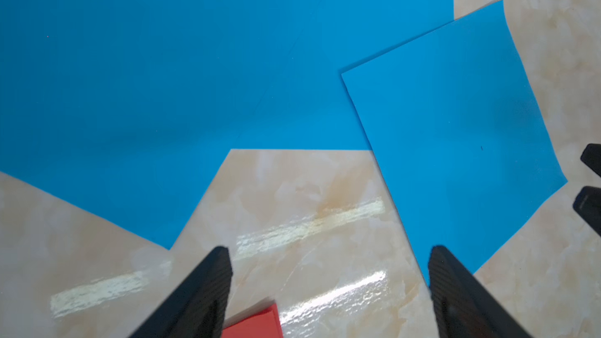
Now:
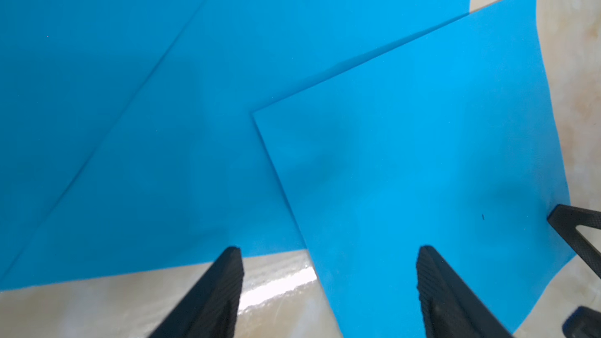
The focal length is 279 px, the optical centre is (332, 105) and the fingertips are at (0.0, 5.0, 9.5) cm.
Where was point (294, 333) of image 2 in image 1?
[364, 192]
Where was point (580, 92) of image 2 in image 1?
[547, 65]
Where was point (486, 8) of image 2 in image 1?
[467, 16]
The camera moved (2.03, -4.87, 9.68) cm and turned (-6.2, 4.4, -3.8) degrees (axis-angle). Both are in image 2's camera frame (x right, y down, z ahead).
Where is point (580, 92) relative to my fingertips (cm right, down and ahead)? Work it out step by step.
Same point in image 1: (547, 65)
Lens distortion: small
Without the rotation = (547, 65) rotated by (6.2, -4.4, 3.8) degrees = (521, 50)
Disparity in x = 521 - 580 = -59 px
Pixels from centre = 521 - 332 = 189 px
Depth = (focal length * move right - pixels from centre * move ahead) / disparity = (279 * 2.03 - 189 * 9.68) / (-59) = (566.37 - 1829.52) / (-59) = -1263.15 / (-59) = 21.4 cm
Right of the camera = (x - centre x) * depth / focal length = (580 - 332) * 21.4 / 279 = 19.0 cm
Down from the camera = (y - centre y) * depth / focal length = (92 - 105) * 21.4 / 279 = -1.0 cm
From the fingertips = (right, down, depth) - fingertips = (19.0, -1.0, 21.4) - (0.0, 5.0, 9.5) = (19.0, -6.0, 11.9) cm
Between the fingers? no
